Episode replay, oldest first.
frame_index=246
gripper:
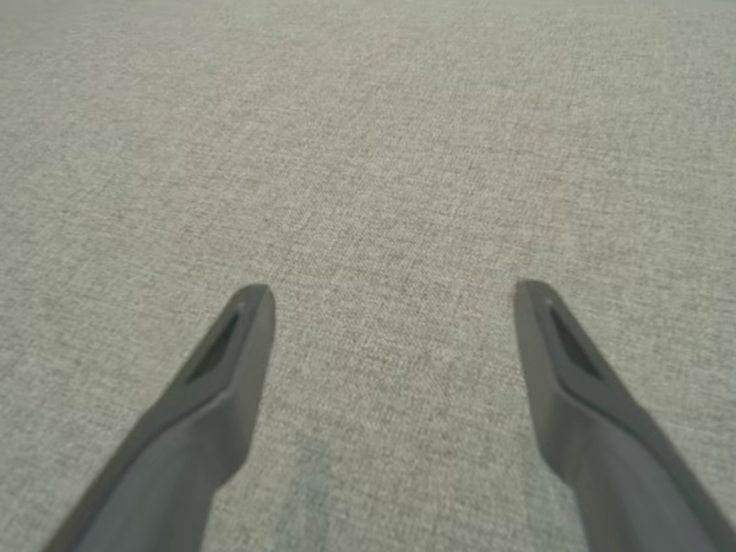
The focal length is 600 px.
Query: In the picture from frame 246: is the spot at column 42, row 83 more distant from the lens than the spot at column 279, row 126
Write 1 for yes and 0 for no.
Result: 1
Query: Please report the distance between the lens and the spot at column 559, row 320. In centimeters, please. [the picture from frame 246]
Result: about 9.7 cm
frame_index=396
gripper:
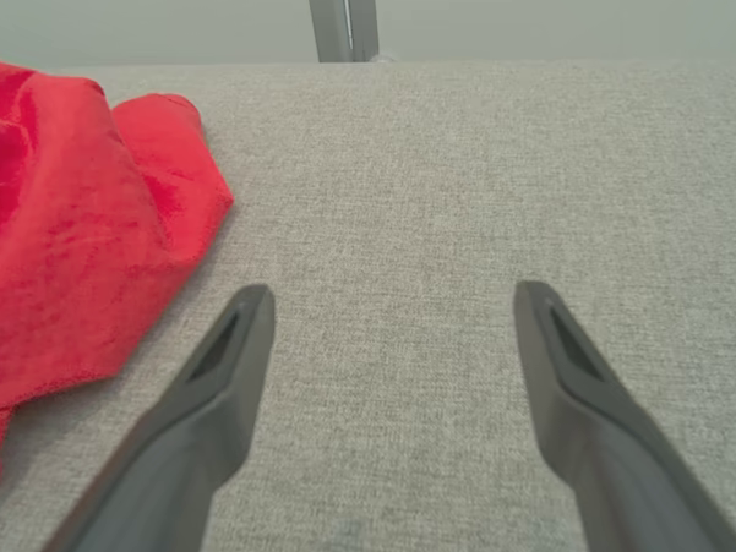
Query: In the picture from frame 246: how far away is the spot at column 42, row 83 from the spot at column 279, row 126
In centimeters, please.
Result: about 12.8 cm
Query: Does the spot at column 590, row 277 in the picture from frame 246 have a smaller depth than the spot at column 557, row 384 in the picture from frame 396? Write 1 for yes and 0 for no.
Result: 0
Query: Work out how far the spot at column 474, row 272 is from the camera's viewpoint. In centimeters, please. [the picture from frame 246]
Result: about 16.1 cm
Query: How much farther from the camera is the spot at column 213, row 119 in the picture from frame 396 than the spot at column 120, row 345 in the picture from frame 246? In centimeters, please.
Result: 15.4 cm
